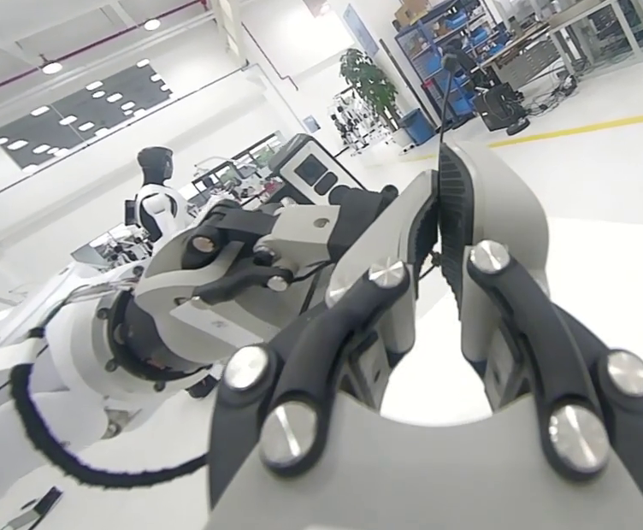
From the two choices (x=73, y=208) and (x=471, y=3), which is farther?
(x=73, y=208)

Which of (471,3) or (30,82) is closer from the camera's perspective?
(471,3)

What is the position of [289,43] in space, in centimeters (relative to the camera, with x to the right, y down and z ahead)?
(-57.9, -355.5, 589.4)

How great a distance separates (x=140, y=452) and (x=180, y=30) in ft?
19.273

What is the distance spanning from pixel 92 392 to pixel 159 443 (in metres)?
2.893

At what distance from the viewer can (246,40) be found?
19.688ft

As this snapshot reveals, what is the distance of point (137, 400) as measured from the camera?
0.876 ft

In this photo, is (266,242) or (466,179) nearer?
(466,179)

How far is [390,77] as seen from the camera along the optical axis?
4640 mm

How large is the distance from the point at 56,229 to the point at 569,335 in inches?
276.36

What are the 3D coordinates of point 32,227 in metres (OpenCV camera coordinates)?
(-3.497, -0.647, 6.221)

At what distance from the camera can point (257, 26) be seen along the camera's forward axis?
589.4 centimetres

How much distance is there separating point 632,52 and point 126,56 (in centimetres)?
680.5

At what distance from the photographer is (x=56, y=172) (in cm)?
618.4

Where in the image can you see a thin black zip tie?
(447, 102)

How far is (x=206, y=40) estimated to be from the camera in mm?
6277

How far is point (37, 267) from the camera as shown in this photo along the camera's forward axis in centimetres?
621.8

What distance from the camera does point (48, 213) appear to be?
6.212m
